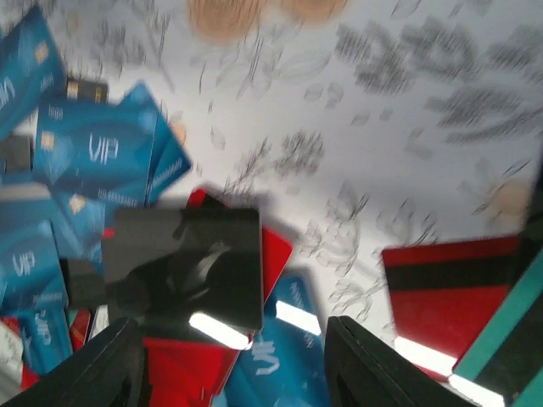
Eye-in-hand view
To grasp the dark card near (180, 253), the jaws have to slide left.
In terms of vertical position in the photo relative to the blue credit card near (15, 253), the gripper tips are further down.
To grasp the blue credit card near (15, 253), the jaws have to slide left.
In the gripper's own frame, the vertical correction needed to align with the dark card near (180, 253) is 2.2 cm down.
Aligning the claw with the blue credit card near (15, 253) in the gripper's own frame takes 14.6 cm to the left and 5.8 cm down.
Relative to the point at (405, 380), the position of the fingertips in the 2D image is higher.
